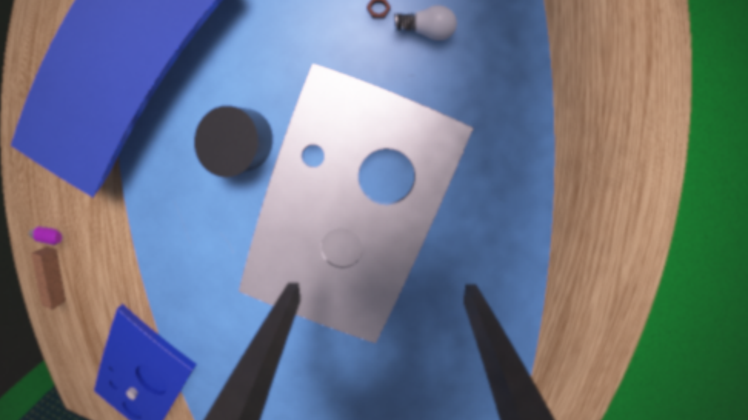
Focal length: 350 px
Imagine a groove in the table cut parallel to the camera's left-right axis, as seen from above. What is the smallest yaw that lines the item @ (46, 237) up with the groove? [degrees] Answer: about 4 degrees
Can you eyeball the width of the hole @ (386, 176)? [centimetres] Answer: about 3.4 centimetres
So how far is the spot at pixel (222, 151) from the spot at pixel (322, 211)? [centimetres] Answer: about 6.9 centimetres
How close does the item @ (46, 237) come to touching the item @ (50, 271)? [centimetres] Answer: about 0.6 centimetres
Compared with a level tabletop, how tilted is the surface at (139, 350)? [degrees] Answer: about 0 degrees
